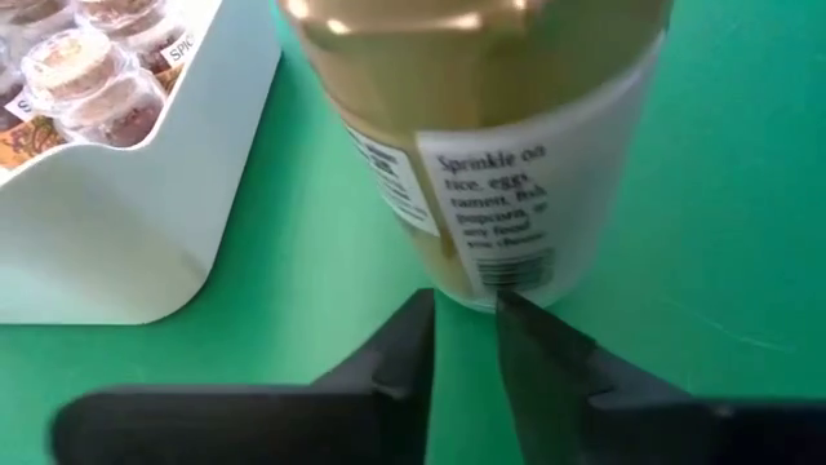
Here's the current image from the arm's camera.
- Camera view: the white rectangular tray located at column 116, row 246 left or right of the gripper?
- Left.
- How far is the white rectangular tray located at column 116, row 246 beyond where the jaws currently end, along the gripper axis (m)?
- 0.018 m.
